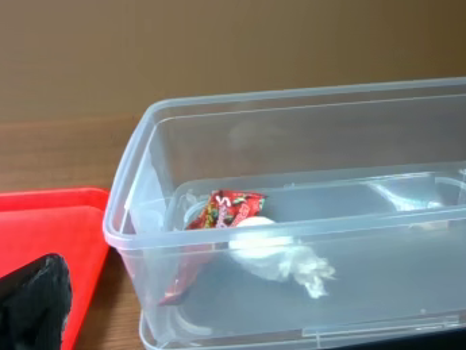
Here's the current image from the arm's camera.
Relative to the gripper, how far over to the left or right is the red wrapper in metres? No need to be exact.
0.04 m to the left
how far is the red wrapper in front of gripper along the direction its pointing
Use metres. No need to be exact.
about 0.25 m
